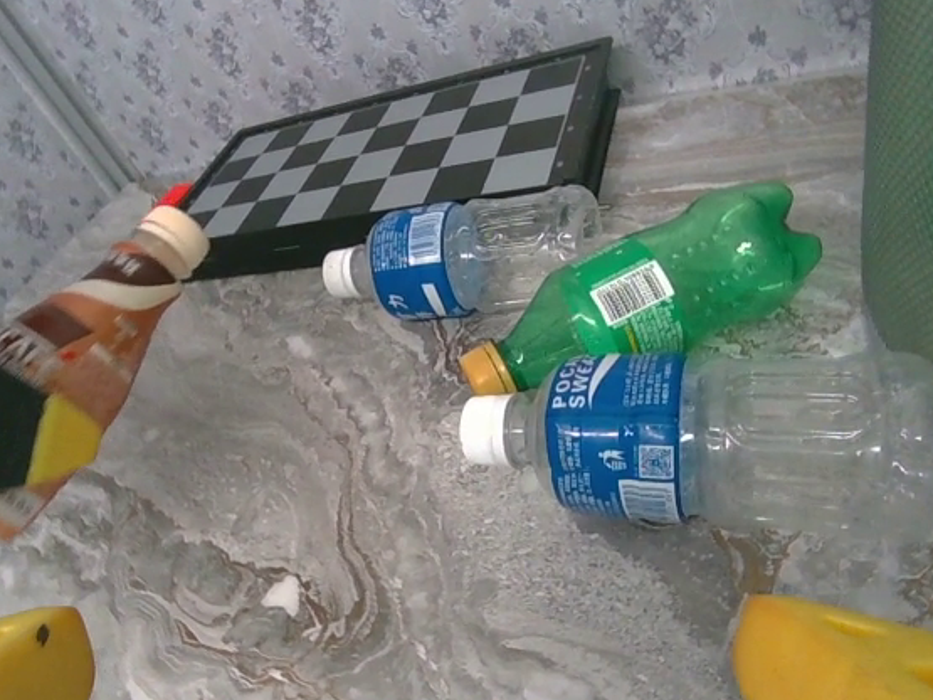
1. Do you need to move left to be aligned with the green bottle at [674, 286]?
No
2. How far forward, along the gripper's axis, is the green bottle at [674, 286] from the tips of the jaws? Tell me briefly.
Around 19.4 centimeters forward.
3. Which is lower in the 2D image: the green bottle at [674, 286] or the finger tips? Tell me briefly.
In the 2D image, the finger tips appear lower than the green bottle at [674, 286].
